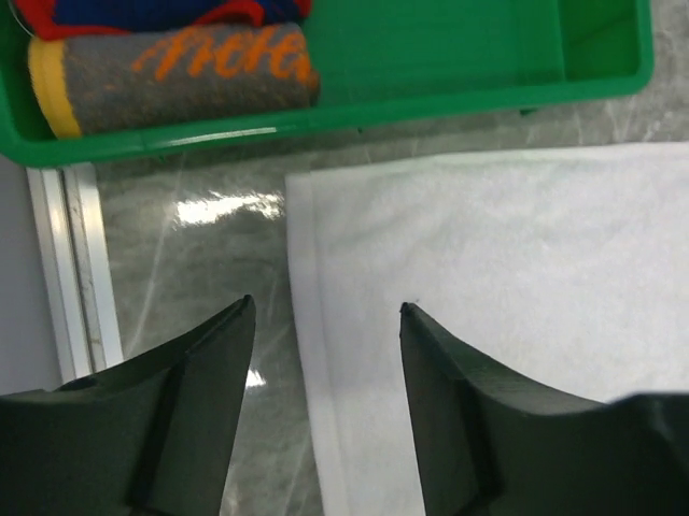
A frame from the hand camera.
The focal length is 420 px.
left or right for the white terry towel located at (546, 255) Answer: Right for the white terry towel located at (546, 255).
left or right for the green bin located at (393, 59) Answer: Right for the green bin located at (393, 59).
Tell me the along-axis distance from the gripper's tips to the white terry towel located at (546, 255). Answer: Approximately 13.4 cm.
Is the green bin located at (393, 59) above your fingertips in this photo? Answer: Yes.
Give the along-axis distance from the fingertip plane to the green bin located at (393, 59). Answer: Roughly 20.9 cm.
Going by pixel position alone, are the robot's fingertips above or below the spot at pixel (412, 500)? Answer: Above.
